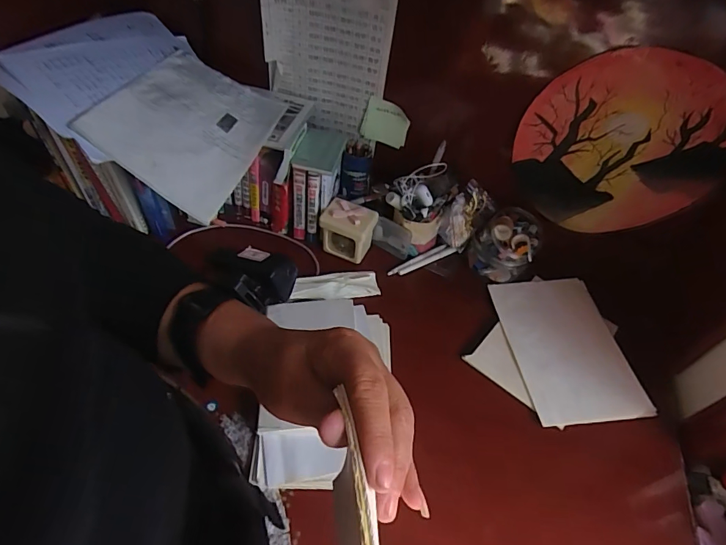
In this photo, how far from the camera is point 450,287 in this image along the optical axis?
0.833m

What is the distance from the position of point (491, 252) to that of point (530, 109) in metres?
0.255

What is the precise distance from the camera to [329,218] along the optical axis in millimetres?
802

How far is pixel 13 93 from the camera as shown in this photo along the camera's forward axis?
0.569 meters

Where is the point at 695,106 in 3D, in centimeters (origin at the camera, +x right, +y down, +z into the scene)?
(49.1, -24.6, 65.6)

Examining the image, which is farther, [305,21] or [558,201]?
[558,201]

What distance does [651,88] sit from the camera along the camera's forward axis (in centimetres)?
65.6

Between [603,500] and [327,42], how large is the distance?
804mm

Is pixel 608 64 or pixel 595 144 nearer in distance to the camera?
pixel 608 64

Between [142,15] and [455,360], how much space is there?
77.2cm

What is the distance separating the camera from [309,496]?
1.919 ft

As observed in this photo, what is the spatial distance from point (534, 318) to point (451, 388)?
0.207m

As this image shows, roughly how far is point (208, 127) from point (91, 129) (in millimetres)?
182

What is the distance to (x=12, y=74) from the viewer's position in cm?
58.1

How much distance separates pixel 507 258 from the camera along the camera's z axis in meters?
0.792

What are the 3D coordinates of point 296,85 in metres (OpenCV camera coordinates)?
(-0.121, -0.338, 0.801)

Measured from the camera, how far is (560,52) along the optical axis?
1327 mm

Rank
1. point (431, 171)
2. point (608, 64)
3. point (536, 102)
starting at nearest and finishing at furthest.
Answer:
point (608, 64) → point (536, 102) → point (431, 171)

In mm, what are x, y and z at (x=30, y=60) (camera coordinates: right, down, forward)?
(-454, -289, 605)

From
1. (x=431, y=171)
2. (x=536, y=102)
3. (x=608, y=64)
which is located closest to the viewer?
(x=608, y=64)

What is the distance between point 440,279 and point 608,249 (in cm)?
31.3

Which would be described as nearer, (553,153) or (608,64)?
(608,64)

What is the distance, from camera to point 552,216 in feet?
2.796
